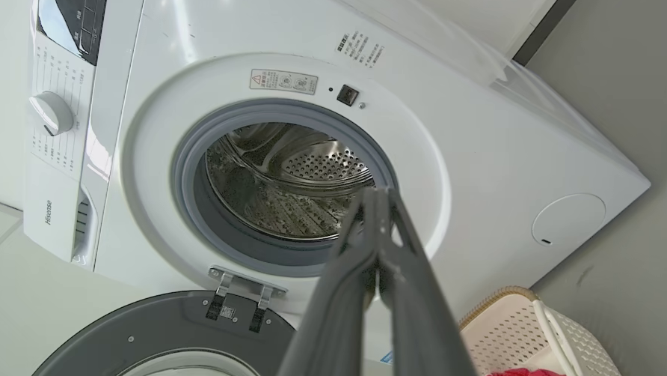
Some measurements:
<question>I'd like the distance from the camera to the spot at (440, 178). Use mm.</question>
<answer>around 521 mm</answer>
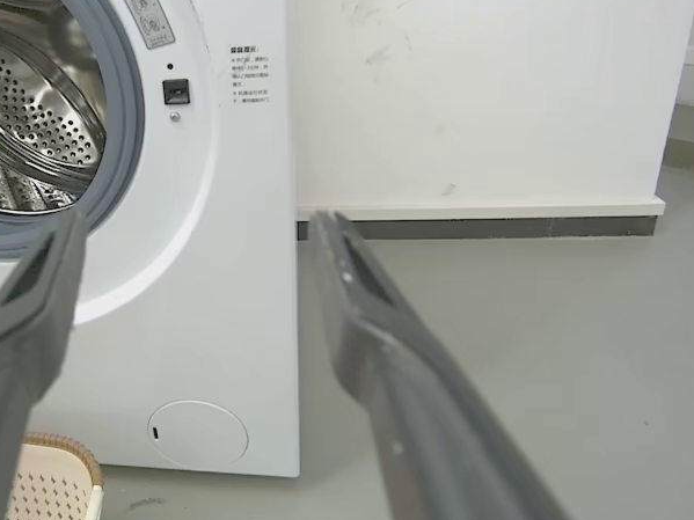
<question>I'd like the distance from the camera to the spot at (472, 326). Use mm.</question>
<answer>around 1005 mm</answer>
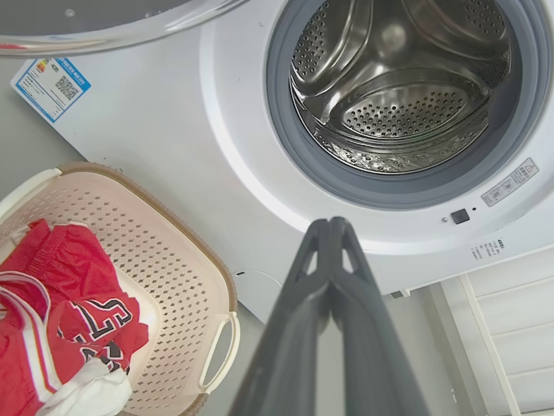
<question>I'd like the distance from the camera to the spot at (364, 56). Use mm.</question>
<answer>around 744 mm</answer>
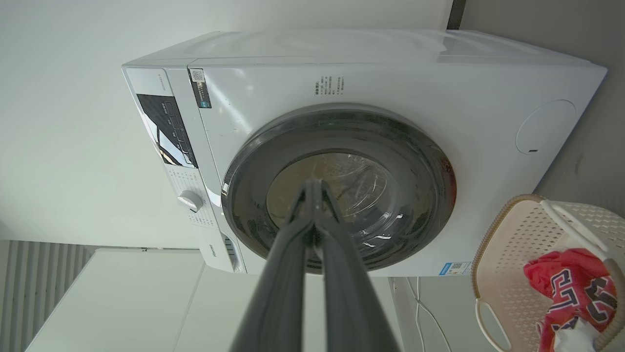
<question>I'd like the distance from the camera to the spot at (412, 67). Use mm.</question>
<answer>around 373 mm</answer>
